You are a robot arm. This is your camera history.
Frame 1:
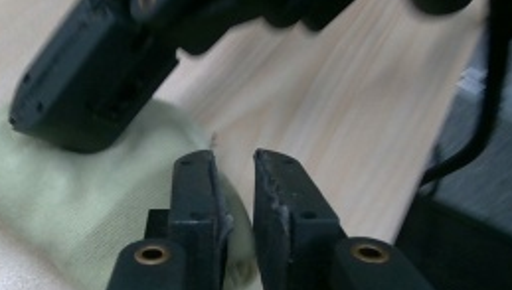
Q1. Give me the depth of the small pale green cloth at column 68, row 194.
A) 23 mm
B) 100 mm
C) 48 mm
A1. B

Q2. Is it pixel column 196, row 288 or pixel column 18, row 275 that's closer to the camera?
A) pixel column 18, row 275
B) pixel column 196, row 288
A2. B

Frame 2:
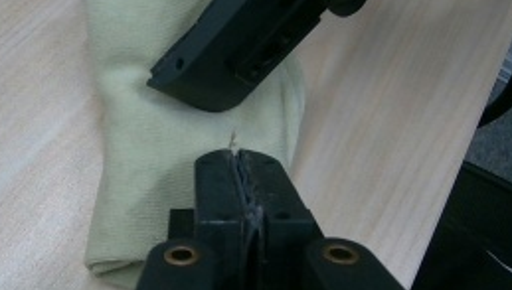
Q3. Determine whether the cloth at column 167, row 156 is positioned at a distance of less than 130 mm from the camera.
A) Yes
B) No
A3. A

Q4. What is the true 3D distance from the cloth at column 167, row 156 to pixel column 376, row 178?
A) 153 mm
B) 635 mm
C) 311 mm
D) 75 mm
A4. D

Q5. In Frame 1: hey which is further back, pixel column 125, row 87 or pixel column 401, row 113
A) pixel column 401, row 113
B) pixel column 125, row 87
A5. A

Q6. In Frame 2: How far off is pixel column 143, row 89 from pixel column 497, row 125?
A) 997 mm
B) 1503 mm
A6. A

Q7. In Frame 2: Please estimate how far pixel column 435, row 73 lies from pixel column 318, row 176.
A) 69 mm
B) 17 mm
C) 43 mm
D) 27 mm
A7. A

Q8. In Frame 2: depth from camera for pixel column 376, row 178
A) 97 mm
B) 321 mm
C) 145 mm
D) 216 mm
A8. C

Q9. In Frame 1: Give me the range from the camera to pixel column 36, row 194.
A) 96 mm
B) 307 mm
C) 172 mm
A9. A

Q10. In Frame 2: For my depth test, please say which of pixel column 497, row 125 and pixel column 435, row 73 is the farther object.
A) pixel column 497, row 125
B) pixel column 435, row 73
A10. A

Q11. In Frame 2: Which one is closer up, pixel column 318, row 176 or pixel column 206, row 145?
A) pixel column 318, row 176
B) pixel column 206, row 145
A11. B

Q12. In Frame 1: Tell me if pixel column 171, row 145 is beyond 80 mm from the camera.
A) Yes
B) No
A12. A

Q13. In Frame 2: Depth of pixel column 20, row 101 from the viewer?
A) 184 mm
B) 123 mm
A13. B

